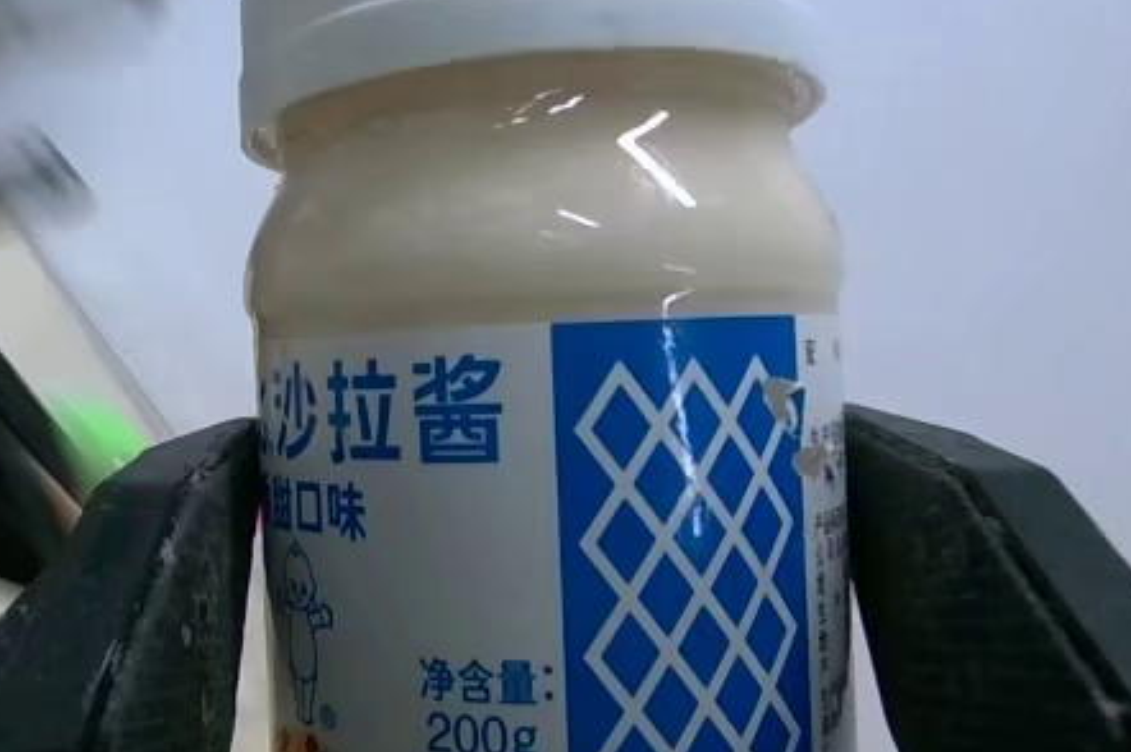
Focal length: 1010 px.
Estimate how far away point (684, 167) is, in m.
0.08
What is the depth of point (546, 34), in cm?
7.3
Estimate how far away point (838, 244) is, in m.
0.09
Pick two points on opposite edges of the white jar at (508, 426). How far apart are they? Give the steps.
True span ≈ 4.9 cm
Opposite edges: (265, 436), (837, 414)
Span in the image = sqrt((837 - 265)^2 + (436 - 414)^2) = 572 px
